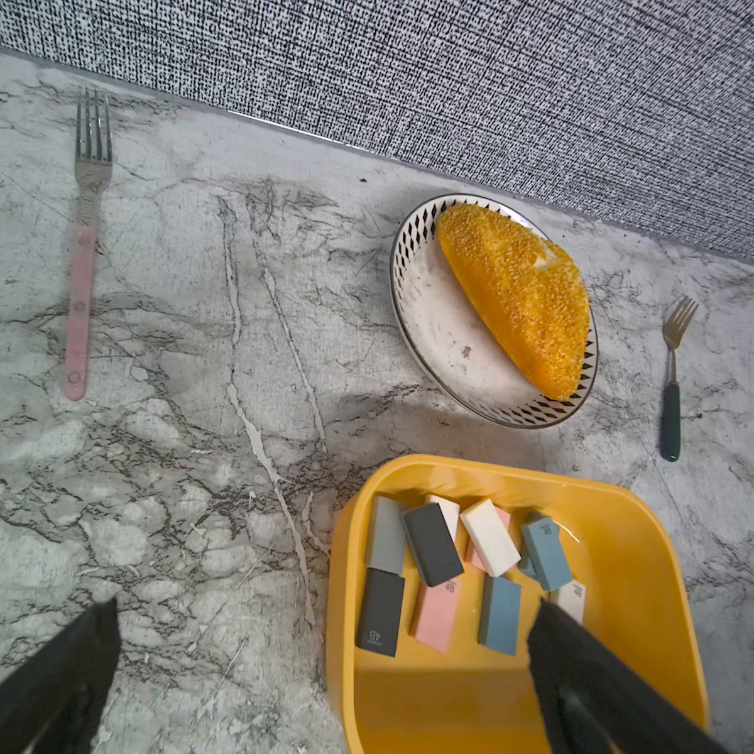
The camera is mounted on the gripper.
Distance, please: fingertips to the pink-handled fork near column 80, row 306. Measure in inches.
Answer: 9.9in
